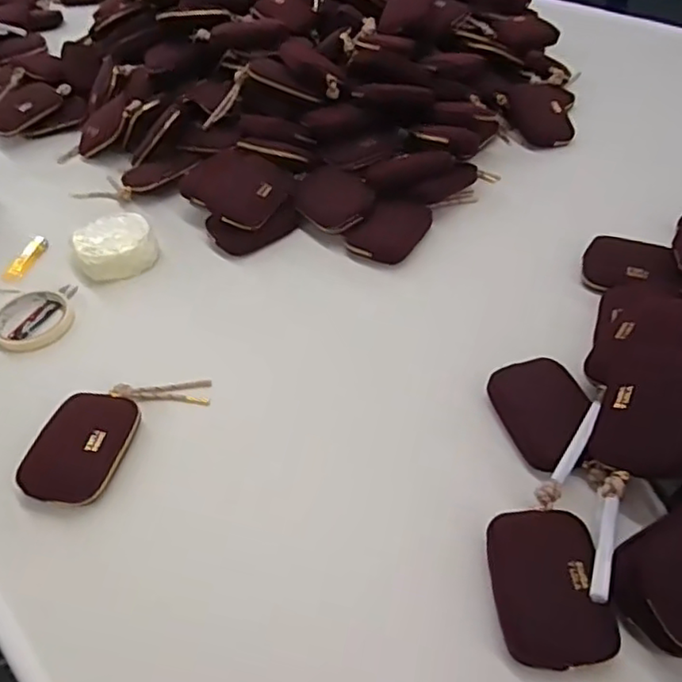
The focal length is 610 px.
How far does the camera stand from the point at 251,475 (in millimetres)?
606

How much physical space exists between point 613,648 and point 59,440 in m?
0.497

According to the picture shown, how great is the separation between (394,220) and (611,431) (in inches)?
15.28

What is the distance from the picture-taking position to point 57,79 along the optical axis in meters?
1.085

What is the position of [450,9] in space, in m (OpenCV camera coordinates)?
(0.182, -0.550, 1.020)

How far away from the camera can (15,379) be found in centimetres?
66.6

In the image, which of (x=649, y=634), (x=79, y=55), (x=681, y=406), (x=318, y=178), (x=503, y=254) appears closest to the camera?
(x=649, y=634)

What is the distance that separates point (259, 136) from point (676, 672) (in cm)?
77.3

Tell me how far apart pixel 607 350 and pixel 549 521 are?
191 mm

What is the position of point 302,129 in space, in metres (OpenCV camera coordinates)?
(-0.054, -0.295, 0.857)

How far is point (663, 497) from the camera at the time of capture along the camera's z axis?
0.528m

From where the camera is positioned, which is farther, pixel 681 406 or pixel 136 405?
pixel 136 405

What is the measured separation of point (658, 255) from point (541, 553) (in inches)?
16.11

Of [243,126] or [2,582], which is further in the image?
[243,126]

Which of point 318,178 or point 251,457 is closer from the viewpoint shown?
point 251,457

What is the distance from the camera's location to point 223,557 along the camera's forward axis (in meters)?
0.578

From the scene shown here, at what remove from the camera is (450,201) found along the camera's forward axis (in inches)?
33.60

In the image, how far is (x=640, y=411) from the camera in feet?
1.691

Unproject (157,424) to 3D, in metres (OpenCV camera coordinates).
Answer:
(-0.183, 0.083, 0.613)

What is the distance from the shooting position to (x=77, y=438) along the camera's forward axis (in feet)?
1.888

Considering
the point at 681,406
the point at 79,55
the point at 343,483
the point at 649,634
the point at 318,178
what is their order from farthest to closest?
the point at 79,55
the point at 318,178
the point at 343,483
the point at 681,406
the point at 649,634

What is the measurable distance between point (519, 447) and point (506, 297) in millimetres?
196

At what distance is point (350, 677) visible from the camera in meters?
0.516
